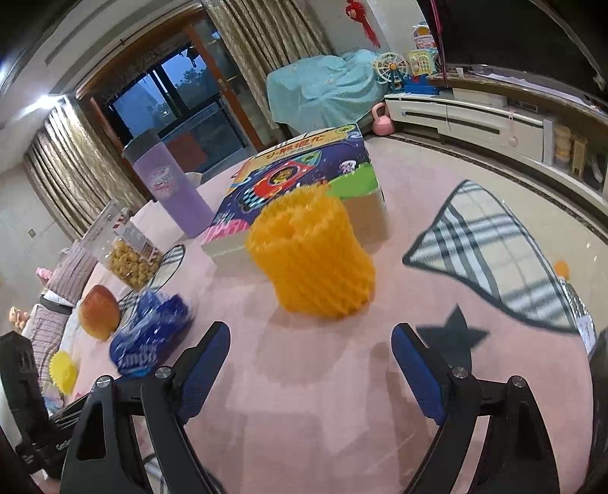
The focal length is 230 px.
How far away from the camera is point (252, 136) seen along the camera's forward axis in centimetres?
224.9

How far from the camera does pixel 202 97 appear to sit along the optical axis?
2.635 m

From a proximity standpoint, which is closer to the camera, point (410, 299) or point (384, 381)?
point (384, 381)

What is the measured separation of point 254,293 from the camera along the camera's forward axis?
20.5 centimetres

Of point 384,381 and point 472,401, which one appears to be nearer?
point 472,401

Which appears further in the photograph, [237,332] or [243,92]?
[243,92]

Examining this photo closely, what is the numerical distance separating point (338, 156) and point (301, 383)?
209 millimetres

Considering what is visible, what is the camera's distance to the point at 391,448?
0.281 ft

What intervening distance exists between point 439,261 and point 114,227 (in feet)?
1.397

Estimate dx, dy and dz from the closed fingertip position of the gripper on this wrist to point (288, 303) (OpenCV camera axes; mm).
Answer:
(-15, -7, 29)

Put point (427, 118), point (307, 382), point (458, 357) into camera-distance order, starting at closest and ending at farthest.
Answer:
point (458, 357) → point (307, 382) → point (427, 118)

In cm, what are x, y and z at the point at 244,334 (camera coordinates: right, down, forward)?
(-5.3, 5.9, 17.8)

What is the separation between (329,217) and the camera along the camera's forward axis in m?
0.120

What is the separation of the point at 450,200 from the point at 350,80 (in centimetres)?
165.9

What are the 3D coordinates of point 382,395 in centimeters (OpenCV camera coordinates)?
(4.0, 7.4, 10.9)

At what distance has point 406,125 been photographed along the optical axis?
4.426ft

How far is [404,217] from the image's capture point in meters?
0.193

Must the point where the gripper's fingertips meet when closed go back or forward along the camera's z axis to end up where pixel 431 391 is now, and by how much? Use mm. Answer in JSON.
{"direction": "back", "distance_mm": 63}

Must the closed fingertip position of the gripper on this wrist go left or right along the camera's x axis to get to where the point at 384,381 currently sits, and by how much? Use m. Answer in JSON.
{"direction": "right", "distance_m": 0.041}

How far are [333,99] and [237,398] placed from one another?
5.529ft

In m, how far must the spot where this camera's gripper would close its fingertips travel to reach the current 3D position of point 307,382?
0.039

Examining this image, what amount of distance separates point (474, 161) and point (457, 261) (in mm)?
1227

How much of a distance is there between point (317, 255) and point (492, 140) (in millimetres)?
1262

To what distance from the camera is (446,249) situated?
0.487 ft

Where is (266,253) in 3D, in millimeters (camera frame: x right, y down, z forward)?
(-23, -4, 126)

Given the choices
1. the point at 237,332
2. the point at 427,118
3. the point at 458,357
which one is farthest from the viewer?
the point at 427,118

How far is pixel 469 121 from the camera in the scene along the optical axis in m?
0.833
